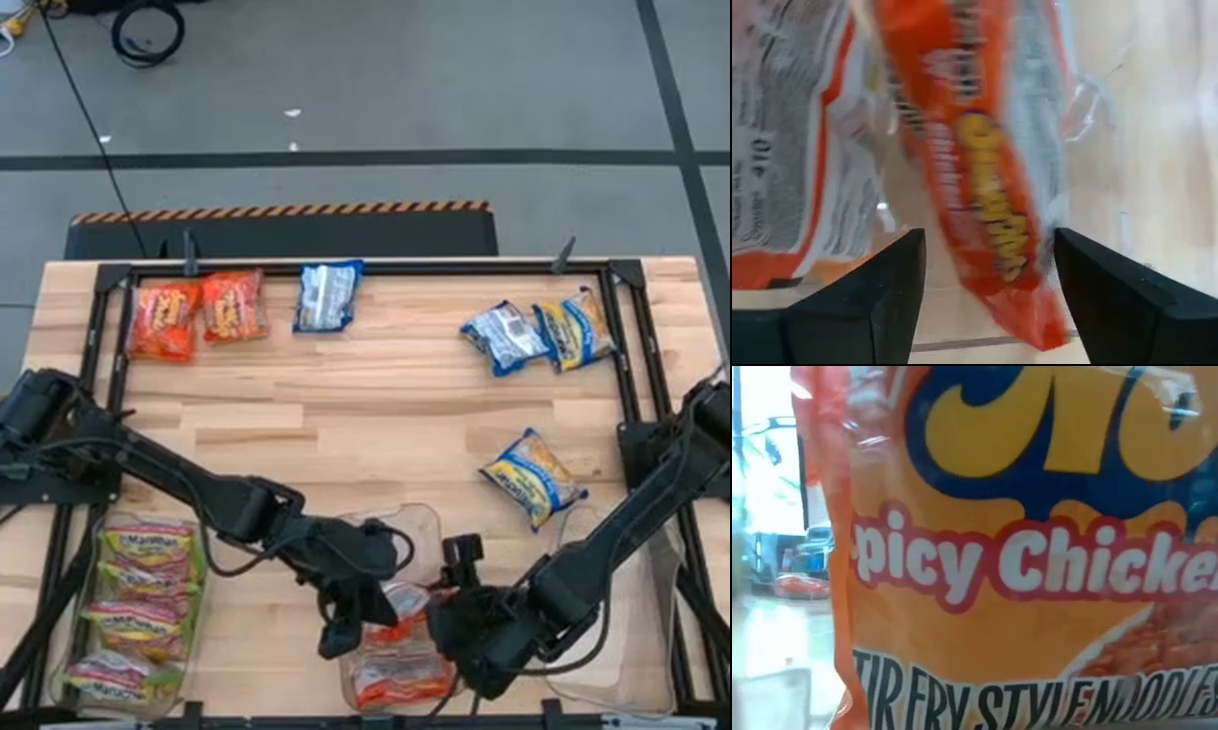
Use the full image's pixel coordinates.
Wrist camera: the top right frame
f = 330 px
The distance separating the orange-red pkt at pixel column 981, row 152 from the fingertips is 3.4 centimetres.
